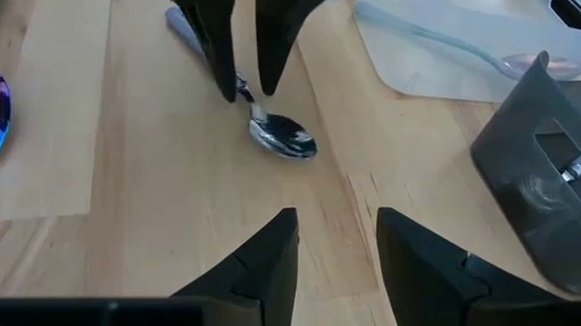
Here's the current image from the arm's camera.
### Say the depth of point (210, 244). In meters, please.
0.188 meters

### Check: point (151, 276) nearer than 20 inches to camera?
Yes

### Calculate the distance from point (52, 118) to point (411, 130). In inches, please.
9.1 inches

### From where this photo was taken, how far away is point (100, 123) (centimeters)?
21.4 centimeters

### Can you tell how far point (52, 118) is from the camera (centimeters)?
20.9 centimeters

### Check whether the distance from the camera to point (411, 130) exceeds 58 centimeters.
No

